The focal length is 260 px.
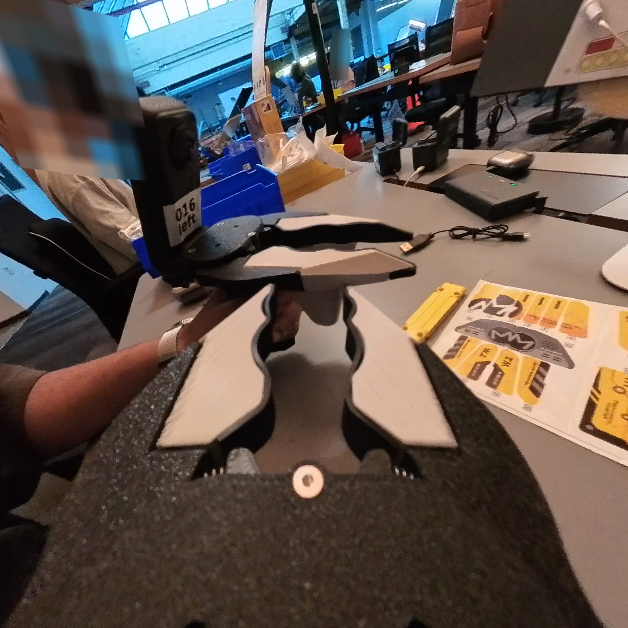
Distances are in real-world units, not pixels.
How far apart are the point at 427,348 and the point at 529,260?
0.880ft

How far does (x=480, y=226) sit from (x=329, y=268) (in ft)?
0.964

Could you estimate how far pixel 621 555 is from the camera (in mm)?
121

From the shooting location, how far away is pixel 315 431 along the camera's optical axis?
0.692 ft

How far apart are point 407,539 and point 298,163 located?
770mm

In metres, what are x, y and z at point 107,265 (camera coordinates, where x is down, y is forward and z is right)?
(-0.193, 1.041, -0.816)

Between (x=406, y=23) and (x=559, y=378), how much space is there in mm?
7473

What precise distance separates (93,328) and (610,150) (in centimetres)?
393.1

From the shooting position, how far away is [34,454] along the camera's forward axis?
0.900ft

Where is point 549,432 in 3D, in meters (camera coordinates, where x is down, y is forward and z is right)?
(0.074, 0.163, 0.146)

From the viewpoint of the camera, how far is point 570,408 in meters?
0.169

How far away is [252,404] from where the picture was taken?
72 mm

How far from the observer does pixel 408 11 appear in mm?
4943

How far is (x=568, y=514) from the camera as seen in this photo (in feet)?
0.446

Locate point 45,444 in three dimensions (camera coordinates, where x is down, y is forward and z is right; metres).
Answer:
(0.136, 0.275, -0.280)

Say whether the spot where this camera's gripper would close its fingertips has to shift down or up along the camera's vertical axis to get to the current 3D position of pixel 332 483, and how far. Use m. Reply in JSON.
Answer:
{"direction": "down", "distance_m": 0.048}

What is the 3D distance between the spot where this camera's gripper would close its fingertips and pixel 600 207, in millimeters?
371

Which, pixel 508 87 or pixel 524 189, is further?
pixel 524 189

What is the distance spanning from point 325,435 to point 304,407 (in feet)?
0.108

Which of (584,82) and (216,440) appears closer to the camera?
(216,440)

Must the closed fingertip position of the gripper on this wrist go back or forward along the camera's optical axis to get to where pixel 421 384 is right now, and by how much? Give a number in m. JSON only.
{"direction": "back", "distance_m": 0.075}

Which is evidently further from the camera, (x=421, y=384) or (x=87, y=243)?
(x=87, y=243)

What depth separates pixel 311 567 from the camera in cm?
4.2

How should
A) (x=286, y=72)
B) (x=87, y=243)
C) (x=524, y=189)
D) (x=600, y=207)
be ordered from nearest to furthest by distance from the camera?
(x=600, y=207)
(x=524, y=189)
(x=87, y=243)
(x=286, y=72)

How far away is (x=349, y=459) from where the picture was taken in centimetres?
18.9

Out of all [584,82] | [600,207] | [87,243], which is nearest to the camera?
[584,82]

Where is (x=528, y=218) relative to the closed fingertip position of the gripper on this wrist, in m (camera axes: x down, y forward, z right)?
(-0.104, 0.174, 0.265)
